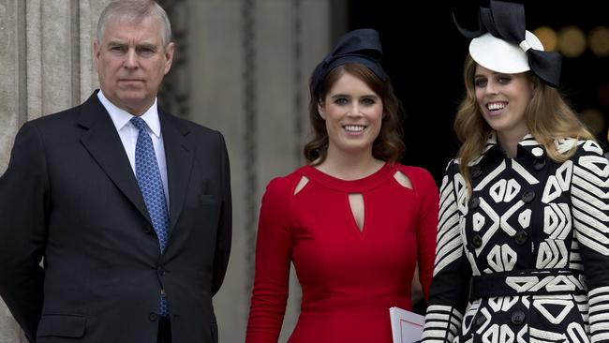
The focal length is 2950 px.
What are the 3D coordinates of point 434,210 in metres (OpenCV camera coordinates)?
(0.43, 0.13, 9.85)

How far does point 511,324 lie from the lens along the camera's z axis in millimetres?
8180

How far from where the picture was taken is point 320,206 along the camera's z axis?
384 inches

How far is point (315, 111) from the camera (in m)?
10.1

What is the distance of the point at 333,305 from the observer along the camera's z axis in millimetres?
9547

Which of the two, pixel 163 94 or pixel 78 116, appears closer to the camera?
pixel 78 116

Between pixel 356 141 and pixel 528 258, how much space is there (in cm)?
161

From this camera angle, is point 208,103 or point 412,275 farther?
point 208,103

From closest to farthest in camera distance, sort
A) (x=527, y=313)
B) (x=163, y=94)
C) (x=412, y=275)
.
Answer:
1. (x=527, y=313)
2. (x=412, y=275)
3. (x=163, y=94)

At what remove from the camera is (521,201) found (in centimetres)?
829

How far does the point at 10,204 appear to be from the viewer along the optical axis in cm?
844

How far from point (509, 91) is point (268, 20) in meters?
7.31

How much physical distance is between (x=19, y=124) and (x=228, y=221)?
1.05 m

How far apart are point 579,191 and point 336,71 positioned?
1878mm

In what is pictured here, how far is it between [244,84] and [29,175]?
720 cm

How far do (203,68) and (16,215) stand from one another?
7.01 meters

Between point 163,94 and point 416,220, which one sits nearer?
point 416,220

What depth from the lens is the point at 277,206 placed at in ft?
32.2

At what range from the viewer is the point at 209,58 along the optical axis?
50.5 feet

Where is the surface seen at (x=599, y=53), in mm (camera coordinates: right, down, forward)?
(1632, -651, 16312)

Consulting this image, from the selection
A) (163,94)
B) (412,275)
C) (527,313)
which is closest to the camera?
(527,313)

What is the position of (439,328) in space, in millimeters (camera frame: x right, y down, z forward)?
(398, 462, 8664)

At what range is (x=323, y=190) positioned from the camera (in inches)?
388
